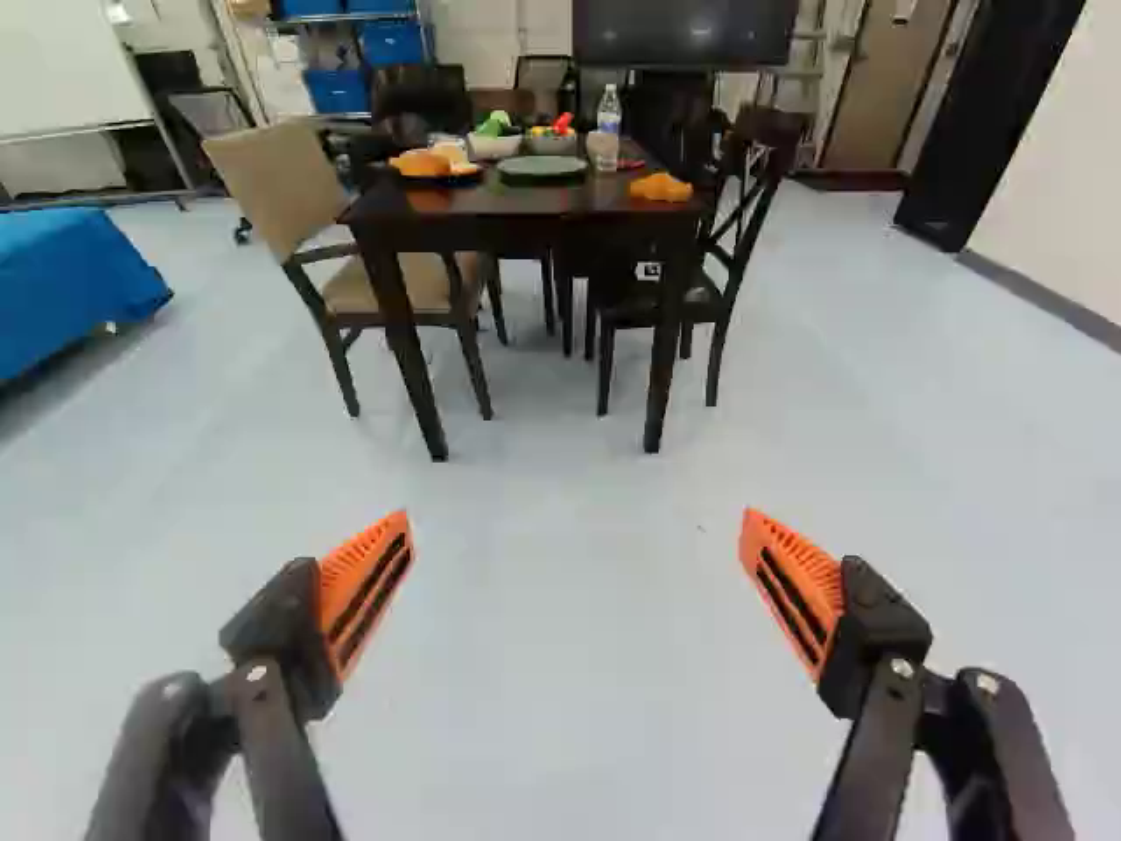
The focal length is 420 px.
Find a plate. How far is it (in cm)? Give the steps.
Position in the image: (531, 167)
Endpoints: (498, 169), (585, 169)
Size in the image = 585 - 498 = 87 px
Actual size ≈ 22.8 cm
Distance = focal length * actual size / size in the image = 420 * 22.8 / 87 = 110.1 cm
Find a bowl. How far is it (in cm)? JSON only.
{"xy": [484, 148], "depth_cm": 121.7}
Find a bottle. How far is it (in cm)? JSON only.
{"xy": [608, 118], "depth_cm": 107.2}
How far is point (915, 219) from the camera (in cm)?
287.7
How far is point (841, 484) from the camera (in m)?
1.232
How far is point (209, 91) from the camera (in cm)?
230.2
